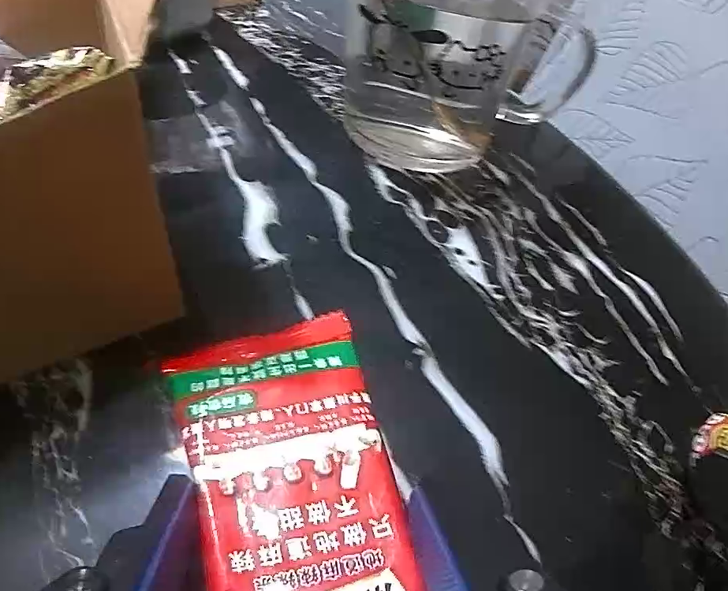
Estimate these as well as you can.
More than 6 cm between the camera and the red snack packet @ x=308, y=537?
yes
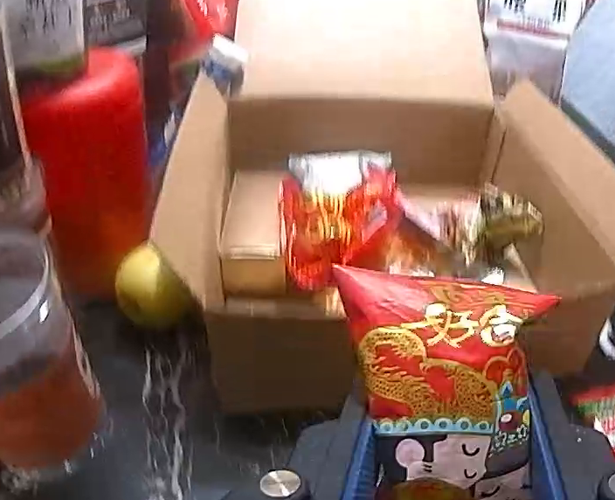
More than 80 cm between the camera and the yellow fruit @ x=148, y=285?
no
